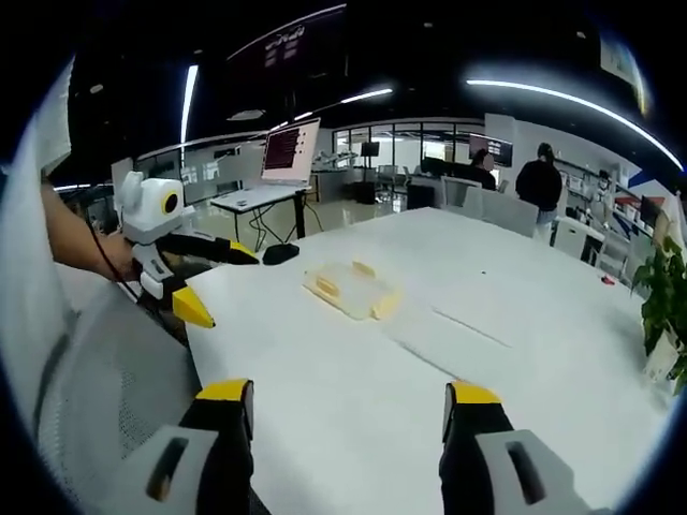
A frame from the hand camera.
What distance is the surface at (310, 275) from the camera at? (in centimeters) Digits only. 48.0
What distance is the surface at (476, 102) from the camera at? (in centimeters) Digits only. 309.0
What distance is the surface at (368, 263) from the camera at? (in centimeters) Digits only. 53.3
What distance is the surface at (508, 281) from the camera at? (in centimeters) Digits only. 44.3
